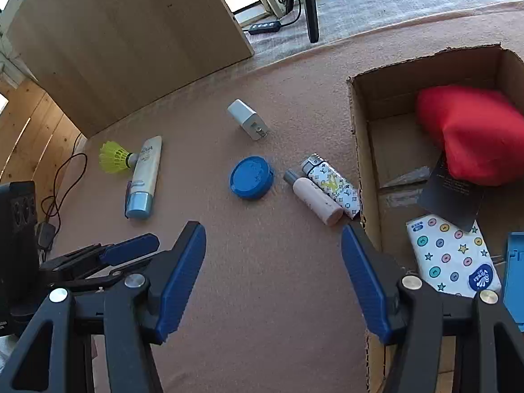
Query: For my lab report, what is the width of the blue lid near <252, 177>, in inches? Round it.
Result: 2 in
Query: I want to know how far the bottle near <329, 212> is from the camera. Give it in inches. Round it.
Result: 9 in
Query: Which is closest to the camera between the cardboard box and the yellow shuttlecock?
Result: the cardboard box
